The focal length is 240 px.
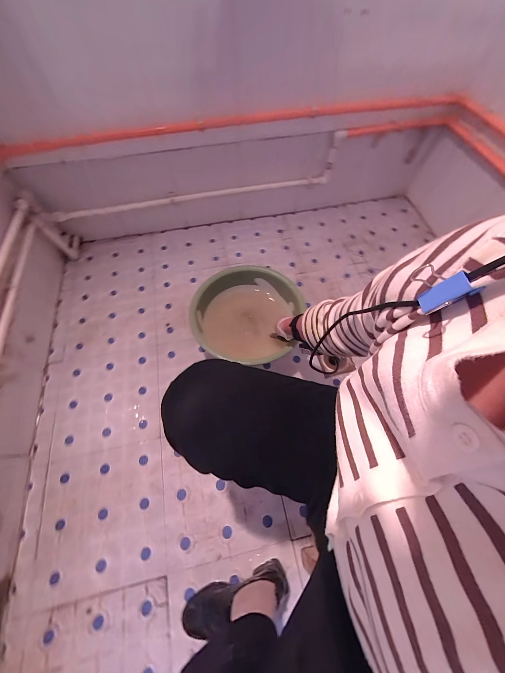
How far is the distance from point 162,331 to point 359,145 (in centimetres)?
102.0

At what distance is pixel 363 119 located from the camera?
0.834 meters

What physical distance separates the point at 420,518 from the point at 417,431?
0.061m

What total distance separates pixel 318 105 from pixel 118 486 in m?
1.269

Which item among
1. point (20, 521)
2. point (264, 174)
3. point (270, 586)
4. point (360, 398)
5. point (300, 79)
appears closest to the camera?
point (360, 398)

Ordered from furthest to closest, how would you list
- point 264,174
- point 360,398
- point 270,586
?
1. point 264,174
2. point 270,586
3. point 360,398

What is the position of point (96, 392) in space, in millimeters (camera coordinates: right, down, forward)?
(-488, 174, 758)

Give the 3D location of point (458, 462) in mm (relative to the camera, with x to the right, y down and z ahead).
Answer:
(104, 64, 122)

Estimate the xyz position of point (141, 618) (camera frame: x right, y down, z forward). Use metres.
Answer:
(-0.247, 0.630, 0.541)

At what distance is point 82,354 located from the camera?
81.7 cm

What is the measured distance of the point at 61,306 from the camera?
35.05 inches

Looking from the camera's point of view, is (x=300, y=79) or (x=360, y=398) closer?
(x=360, y=398)

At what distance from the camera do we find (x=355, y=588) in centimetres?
19.8

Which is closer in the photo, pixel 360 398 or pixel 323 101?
pixel 360 398

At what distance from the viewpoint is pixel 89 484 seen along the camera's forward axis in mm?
645

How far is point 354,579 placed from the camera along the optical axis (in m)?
0.200

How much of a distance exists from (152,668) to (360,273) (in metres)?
1.251

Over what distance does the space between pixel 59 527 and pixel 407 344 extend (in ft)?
2.862

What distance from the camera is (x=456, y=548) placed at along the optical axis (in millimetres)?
132

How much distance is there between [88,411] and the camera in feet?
2.411

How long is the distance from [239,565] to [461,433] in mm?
696

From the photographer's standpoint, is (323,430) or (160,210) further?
(160,210)

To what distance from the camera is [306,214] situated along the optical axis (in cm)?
114.9
